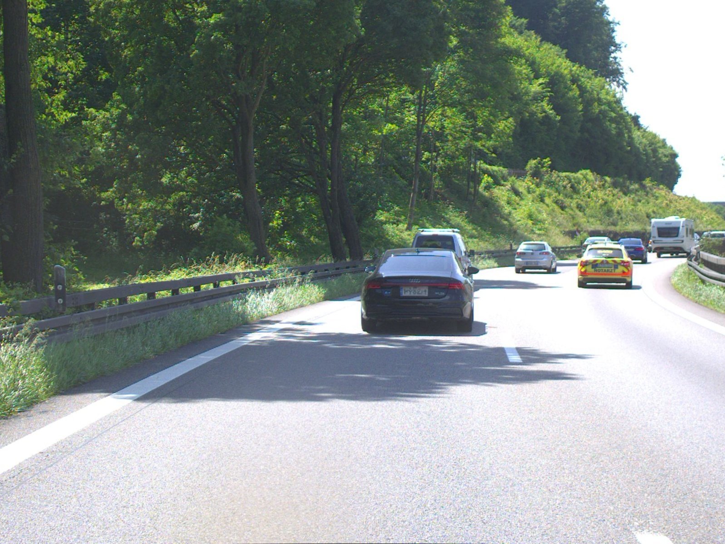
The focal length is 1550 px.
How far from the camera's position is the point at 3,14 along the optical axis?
27086 mm

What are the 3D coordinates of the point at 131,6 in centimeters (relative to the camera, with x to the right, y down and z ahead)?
(-718, -819, 4811)

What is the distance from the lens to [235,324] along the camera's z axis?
85.1 ft

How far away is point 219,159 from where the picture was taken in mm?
47882

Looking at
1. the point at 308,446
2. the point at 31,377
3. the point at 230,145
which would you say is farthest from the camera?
the point at 230,145

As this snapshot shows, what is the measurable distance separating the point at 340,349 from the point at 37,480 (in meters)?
12.0

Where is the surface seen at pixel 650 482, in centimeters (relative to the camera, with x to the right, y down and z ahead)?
(188, 136, 1015)

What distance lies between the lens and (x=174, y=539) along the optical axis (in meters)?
7.90

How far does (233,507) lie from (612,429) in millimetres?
4984

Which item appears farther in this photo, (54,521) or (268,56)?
(268,56)

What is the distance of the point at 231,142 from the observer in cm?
4978

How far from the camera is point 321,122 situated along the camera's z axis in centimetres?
5816

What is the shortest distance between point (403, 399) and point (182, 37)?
34356mm

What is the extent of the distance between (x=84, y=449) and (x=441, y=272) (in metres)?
14.0

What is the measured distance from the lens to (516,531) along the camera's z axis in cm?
828

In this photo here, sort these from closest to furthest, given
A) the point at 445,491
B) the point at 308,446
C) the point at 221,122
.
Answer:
the point at 445,491, the point at 308,446, the point at 221,122

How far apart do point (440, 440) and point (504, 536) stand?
388 cm

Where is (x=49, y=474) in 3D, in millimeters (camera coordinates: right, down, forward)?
(-2044, 1310, 10119)

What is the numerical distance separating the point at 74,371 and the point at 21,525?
7716 mm

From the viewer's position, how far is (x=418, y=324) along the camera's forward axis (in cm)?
2775

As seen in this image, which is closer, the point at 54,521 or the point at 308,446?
the point at 54,521

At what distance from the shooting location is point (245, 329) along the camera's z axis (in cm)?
2602

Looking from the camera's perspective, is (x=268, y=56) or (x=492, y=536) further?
(x=268, y=56)
